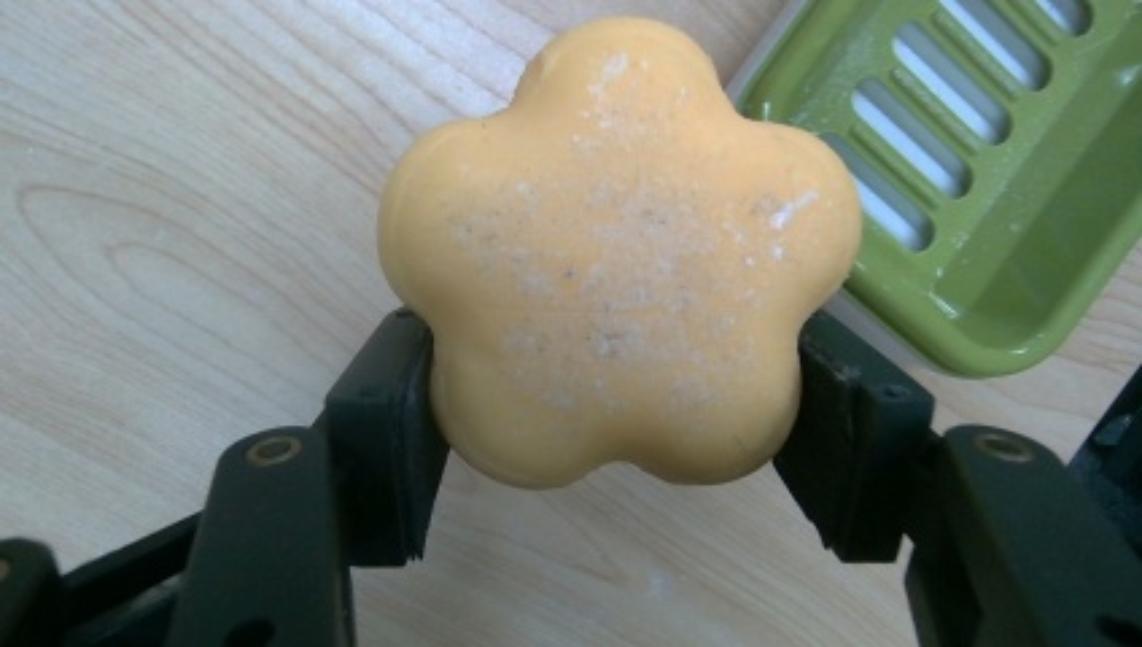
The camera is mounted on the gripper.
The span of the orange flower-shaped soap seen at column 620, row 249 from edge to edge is 0.060 m.
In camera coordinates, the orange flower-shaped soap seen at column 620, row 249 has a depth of 0.070 m.
